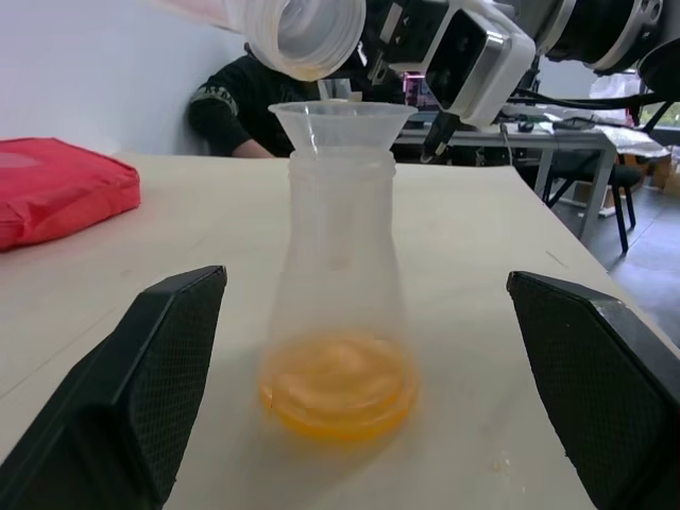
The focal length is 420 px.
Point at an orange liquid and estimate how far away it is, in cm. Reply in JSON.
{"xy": [355, 387], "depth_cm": 22.7}
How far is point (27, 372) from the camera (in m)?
0.240
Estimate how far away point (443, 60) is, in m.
0.223
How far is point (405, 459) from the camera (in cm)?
18.6
